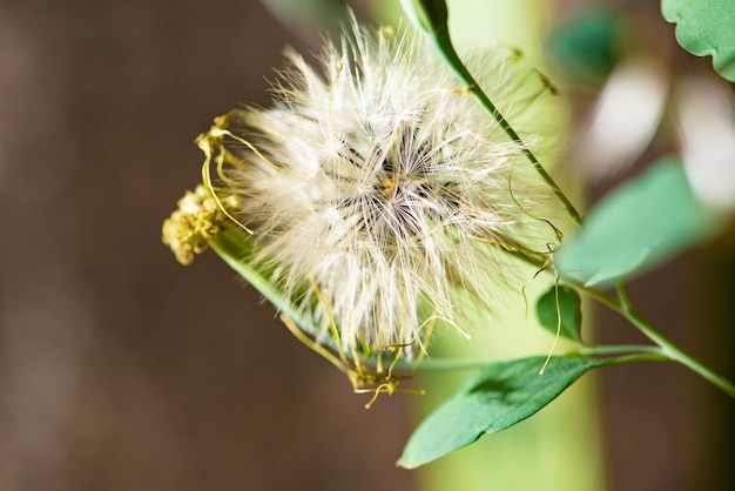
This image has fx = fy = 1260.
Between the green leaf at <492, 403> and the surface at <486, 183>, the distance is 1 inch.
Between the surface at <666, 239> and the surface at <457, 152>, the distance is 1 inch.
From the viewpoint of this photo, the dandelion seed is 6 inches away.
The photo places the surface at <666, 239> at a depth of 5 inches.
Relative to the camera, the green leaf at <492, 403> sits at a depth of 6 inches.
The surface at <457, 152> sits 6 inches from the camera.
